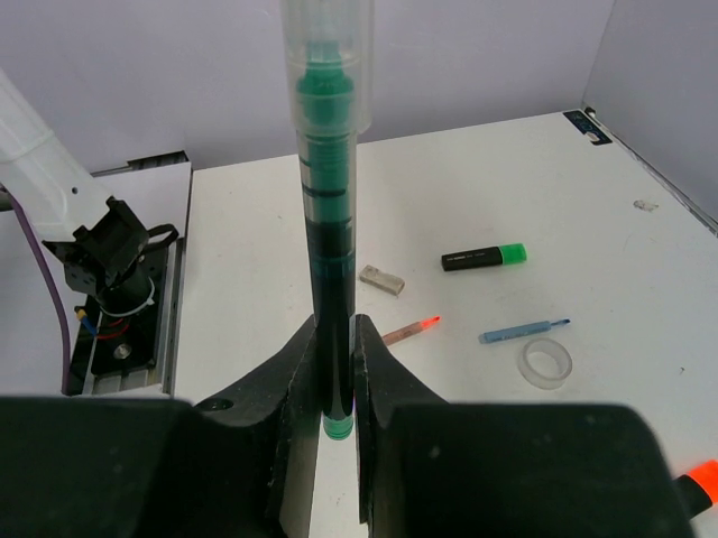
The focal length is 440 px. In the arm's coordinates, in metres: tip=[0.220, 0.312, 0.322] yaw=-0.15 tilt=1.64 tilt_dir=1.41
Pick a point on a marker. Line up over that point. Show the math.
Marker: pixel (505, 254)
Going straight down, the gripper lands: below the picture
Error right in the picture ≈ 0.178 m
Error up in the picture ≈ 0.308 m
Picture right, in the arm's axes = (cos(yaw), sin(yaw)) = (cos(-0.15), sin(-0.15)) = (0.989, -0.149)
Picture up, in the arm's axes = (-sin(yaw), cos(yaw)) = (0.149, 0.989)
Move = error right * picture right + error up * picture up = 0.178 * (0.989, -0.149) + 0.308 * (0.149, 0.989) = (0.222, 0.278) m
New position = tip + move = (0.220, 0.312) + (0.222, 0.278) = (0.442, 0.590) m
Distance to move = sqrt(0.222^2 + 0.278^2) = 0.356 m
Lined up before the move (within 0.02 m)? 0.356 >= 0.02, so no
